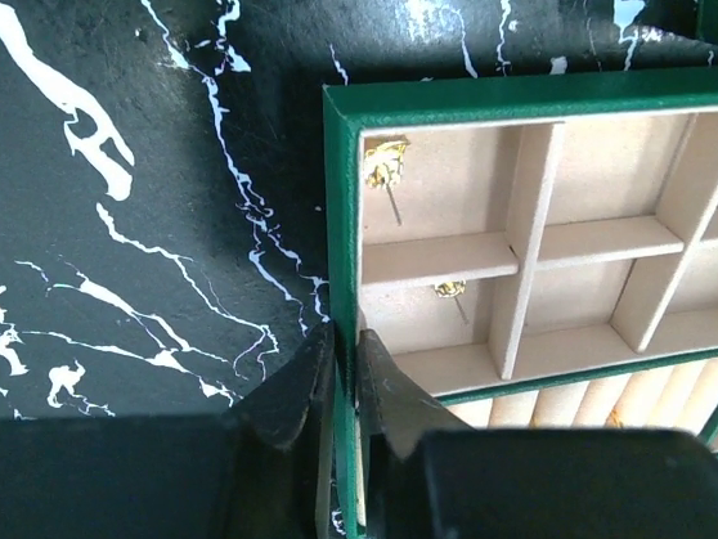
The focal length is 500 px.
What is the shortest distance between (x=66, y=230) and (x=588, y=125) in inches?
5.70

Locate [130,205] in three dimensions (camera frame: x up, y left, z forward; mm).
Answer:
(18, 63, 137)

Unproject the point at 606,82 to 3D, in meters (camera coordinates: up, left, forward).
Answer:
(0.045, -0.060, 0.121)

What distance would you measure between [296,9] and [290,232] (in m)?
0.060

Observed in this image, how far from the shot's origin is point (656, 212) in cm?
15.0

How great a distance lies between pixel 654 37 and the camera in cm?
13.3

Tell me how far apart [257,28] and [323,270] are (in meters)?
0.072

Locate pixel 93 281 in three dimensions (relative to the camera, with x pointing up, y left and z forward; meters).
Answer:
(-0.003, 0.080, 0.149)

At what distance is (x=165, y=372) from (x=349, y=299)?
0.282 ft

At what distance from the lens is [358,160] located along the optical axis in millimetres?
104

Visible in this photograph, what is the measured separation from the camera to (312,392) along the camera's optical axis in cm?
8.9

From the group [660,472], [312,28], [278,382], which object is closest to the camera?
[660,472]

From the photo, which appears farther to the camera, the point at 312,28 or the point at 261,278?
the point at 261,278

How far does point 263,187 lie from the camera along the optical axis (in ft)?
0.461

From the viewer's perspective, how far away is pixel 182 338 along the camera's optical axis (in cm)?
16.6

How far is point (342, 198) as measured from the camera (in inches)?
4.32

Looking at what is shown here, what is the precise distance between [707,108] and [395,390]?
0.308 ft

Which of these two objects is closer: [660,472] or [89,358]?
[660,472]

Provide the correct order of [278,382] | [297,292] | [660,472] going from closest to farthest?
[660,472]
[278,382]
[297,292]

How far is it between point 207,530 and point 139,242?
0.129m

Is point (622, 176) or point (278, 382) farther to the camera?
point (622, 176)

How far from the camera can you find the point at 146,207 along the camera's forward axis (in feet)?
0.455

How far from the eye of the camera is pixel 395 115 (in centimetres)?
10.1
